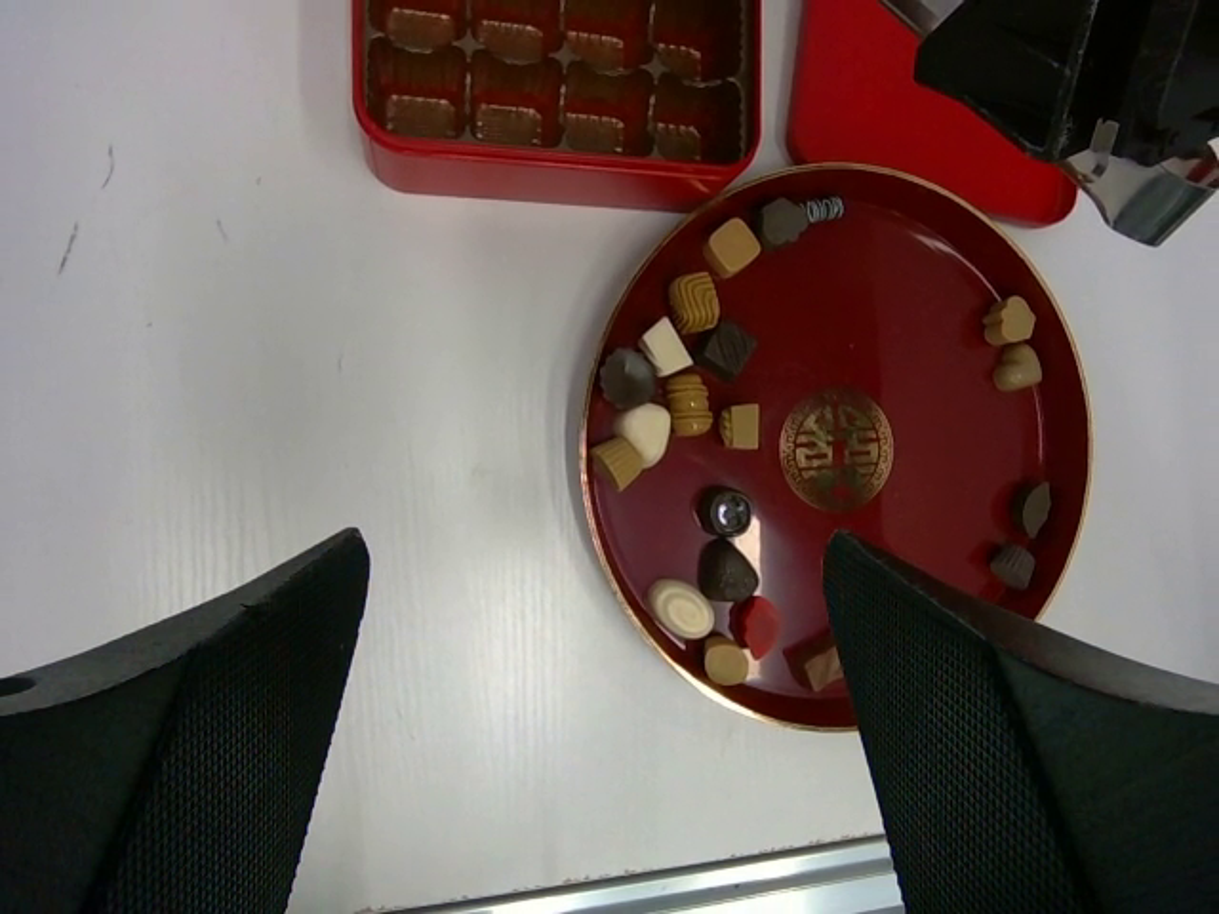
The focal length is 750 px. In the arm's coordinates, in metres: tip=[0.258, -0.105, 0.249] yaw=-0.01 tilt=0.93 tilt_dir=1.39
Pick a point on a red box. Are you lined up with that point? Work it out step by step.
Red box: pixel (705, 124)
Going straight down, the gripper lands at: (496, 511)
Offset right in the picture ~ 0.106 m
Offset up in the picture ~ 0.200 m
Picture right, in the arm's axes = (cos(yaw), sin(yaw)) = (cos(-0.01), sin(-0.01)) = (1.000, -0.010)
Picture up, in the arm's axes = (-sin(yaw), cos(yaw)) = (0.010, 1.000)
Move = offset right * picture right + offset up * picture up = 0.106 * (1.000, -0.010) + 0.200 * (0.010, 1.000) = (0.108, 0.199) m
Goal = tip + move = (0.258, -0.105) + (0.108, 0.199) = (0.366, 0.094) m
Distance to move = sqrt(0.108**2 + 0.199**2) = 0.226 m
Lined up (within 0.02 m)? 0.226 >= 0.02, so no
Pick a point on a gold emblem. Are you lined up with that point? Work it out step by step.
Gold emblem: pixel (835, 446)
Going straight down, the gripper lands at: (496, 511)
Offset right in the picture ~ 0.188 m
Offset up in the picture ~ 0.034 m
Picture right, in the arm's axes = (cos(yaw), sin(yaw)) = (cos(-0.01), sin(-0.01)) = (1.000, -0.010)
Picture up, in the arm's axes = (-sin(yaw), cos(yaw)) = (0.010, 1.000)
Move = offset right * picture right + offset up * picture up = 0.188 * (1.000, -0.010) + 0.034 * (0.010, 1.000) = (0.188, 0.032) m
Goal = tip + move = (0.258, -0.105) + (0.188, 0.032) = (0.446, -0.073) m
Distance to move = sqrt(0.188**2 + 0.032**2) = 0.191 m
Lined up (within 0.02 m)? 0.191 >= 0.02, so no
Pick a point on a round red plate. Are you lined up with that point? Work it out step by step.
Round red plate: pixel (865, 313)
Going straight down, the gripper lands at: (496, 511)
Offset right in the picture ~ 0.207 m
Offset up in the picture ~ 0.109 m
Picture right, in the arm's axes = (cos(yaw), sin(yaw)) = (cos(-0.01), sin(-0.01)) = (1.000, -0.010)
Picture up, in the arm's axes = (-sin(yaw), cos(yaw)) = (0.010, 1.000)
Move = offset right * picture right + offset up * picture up = 0.207 * (1.000, -0.010) + 0.109 * (0.010, 1.000) = (0.208, 0.107) m
Goal = tip + move = (0.258, -0.105) + (0.208, 0.107) = (0.466, 0.002) m
Distance to move = sqrt(0.208**2 + 0.107**2) = 0.234 m
Lined up (within 0.02 m)? 0.234 >= 0.02, so no
